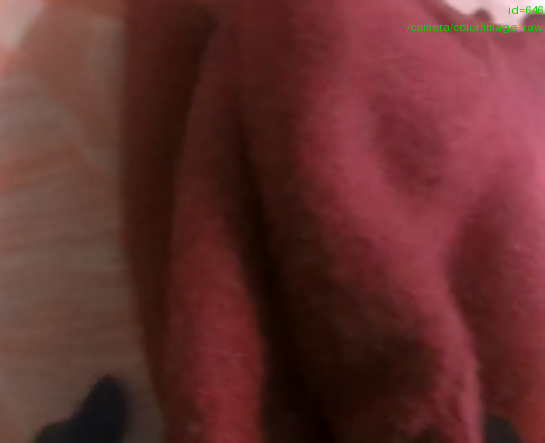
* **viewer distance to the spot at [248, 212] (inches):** 4.2
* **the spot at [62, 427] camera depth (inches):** 3.3
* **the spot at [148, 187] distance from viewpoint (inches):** 5.3
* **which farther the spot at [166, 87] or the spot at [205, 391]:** spot at [166, 87]
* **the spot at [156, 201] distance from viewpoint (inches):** 5.3
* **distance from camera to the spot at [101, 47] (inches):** 5.8
